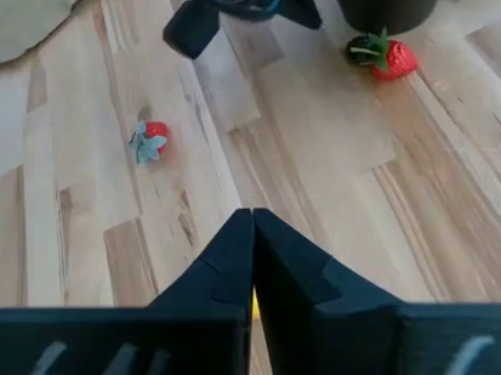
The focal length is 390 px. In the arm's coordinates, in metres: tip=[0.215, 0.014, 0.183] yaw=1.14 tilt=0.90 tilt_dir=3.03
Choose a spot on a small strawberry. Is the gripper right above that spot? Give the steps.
Small strawberry: pixel (147, 142)
Going straight down, the gripper lands at: (337, 306)
Gap right in the image ≈ -0.147 m
Gap up in the image ≈ 0.143 m
Image right, in the arm's axes = (cos(yaw), sin(yaw)) = (cos(1.14), sin(1.14)) = (0.418, 0.909)
Image up, in the arm's axes = (-sin(yaw), cos(yaw)) = (-0.909, 0.418)
Move = gap right × image right + gap up × image up = -0.147 × (0.418, 0.909) + 0.143 × (-0.909, 0.418) = (-0.191, -0.074) m
New position = tip + move = (0.215, 0.014) + (-0.191, -0.074) = (0.024, -0.060) m
Length of the move = √((-0.191)² + (-0.074)²) = 0.205 m
Lined up (within 0.02 m)? 0.205 ≥ 0.02, so no
